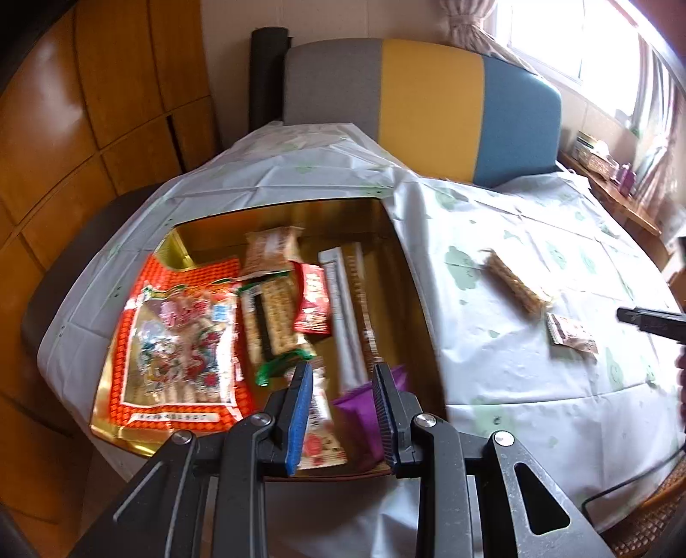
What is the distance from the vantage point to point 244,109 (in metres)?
1.021

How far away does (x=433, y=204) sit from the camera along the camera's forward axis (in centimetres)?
35.0

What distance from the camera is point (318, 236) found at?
0.318 meters

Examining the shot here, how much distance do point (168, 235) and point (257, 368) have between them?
0.216 m

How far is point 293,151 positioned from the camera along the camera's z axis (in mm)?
502

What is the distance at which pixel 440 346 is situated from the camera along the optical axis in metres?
0.219

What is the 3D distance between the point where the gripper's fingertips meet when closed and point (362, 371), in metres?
0.063

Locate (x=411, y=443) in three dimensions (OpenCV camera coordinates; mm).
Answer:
(22, 45, 71)

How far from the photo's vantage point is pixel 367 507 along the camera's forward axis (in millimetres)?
142

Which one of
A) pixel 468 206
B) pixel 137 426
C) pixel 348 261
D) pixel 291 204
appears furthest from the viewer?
pixel 468 206

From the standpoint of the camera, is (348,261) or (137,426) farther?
(348,261)

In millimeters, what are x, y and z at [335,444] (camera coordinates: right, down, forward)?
(-4, 96, 155)

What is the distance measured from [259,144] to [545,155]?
3.399 ft

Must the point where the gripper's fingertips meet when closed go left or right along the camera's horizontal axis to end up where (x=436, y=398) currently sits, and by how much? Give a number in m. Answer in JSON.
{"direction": "right", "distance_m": 0.061}

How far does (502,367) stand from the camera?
20.4cm

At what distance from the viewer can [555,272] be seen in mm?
291

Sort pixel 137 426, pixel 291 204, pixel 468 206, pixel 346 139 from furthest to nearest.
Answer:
1. pixel 346 139
2. pixel 468 206
3. pixel 291 204
4. pixel 137 426

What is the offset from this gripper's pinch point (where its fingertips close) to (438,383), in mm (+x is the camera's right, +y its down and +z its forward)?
(61, 18, 20)

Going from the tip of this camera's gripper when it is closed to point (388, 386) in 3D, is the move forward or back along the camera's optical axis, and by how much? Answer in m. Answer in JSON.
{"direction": "back", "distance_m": 0.032}

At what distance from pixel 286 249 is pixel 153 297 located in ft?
0.523

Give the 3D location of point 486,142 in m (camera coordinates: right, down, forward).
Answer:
(0.532, -0.571, 0.728)

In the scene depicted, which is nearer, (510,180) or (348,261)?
(348,261)

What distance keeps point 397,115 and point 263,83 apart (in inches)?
22.14

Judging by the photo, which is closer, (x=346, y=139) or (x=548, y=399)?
(x=548, y=399)

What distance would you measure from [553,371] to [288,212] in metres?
0.345

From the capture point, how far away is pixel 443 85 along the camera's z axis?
0.636m

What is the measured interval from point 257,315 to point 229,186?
13.49 inches
